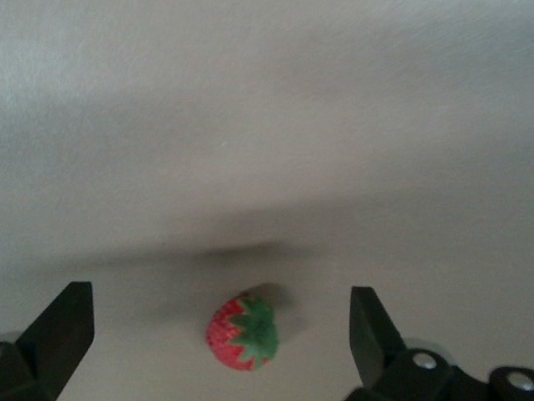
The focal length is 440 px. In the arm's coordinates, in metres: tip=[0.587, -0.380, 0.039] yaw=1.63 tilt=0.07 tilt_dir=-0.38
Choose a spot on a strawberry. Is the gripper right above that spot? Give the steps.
Strawberry: at (242, 337)
Going straight down, the gripper lands at: (230, 262)
Gap right in the picture: about 0.005 m
Gap up in the picture: about -0.026 m
Picture right, in the arm's axes = (cos(yaw), sin(yaw)) = (cos(1.63), sin(1.63)) = (-0.059, 0.998)
Picture up, in the arm's axes = (-sin(yaw), cos(yaw)) = (-0.998, -0.059)
Move = gap right * picture right + gap up * picture up = 0.005 * (-0.059, 0.998) + (-0.026) * (-0.998, -0.059) = (0.026, 0.007) m
Target = tip + move = (0.587, -0.380) + (0.026, 0.007) = (0.613, -0.373) m
Distance to move = sqrt(0.026^2 + 0.007^2) = 0.027 m
Lined up (within 0.02 m)? 0.027 >= 0.02, so no
